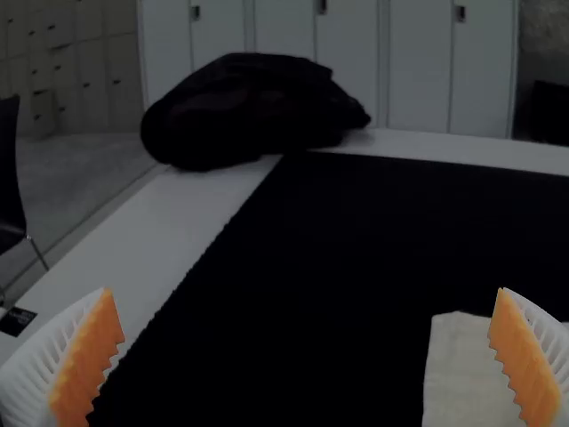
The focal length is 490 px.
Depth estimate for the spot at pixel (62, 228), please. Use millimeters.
The camera is 2380 mm from the spot at pixel (62, 228).
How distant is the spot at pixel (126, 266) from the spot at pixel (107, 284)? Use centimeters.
roughly 4.5 cm
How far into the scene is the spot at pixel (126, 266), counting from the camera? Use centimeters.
56.6 cm or so.
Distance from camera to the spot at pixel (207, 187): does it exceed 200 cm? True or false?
False.
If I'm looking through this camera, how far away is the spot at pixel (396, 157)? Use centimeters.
I'd say 93.1 cm.
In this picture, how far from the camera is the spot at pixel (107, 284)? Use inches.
20.7 in from the camera.
